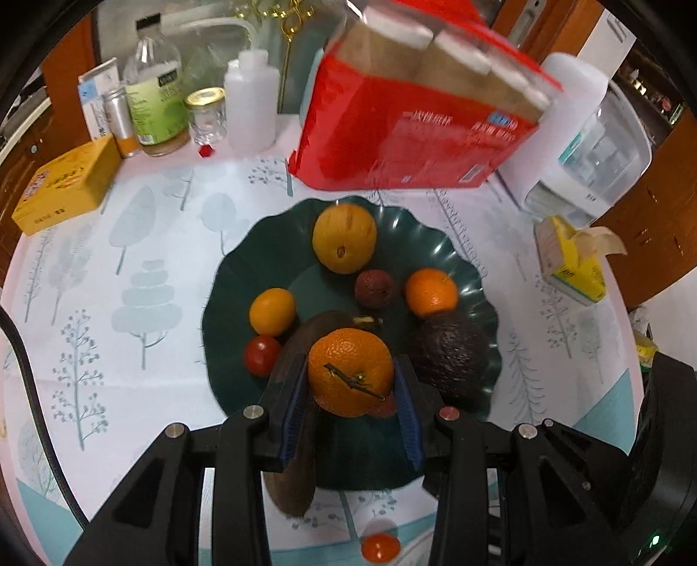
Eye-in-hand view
Is the white bottle at pixel (252, 104) further back in the scene than the yellow tissue box at pixel (574, 270)? True or false? Answer: false
The tree-print tablecloth at pixel (144, 261) is how far from the camera? Report lengths in cm. Spell it out. Answer: nineteen centimetres
Does the point at (330, 186) appear deeper in the image than the point at (373, 153)? True or false? Answer: true
Tell which is farther away: the point at (526, 125) or the point at (150, 310). Answer: the point at (526, 125)
Between the point at (309, 459) and the point at (475, 176), how much farther out is the latter? Report lengths in cm. Spell it out. Answer: eighteen centimetres
Depth estimate for the point at (293, 117), please. Report lengths in cm. Spell it out. Answer: thirty-three centimetres
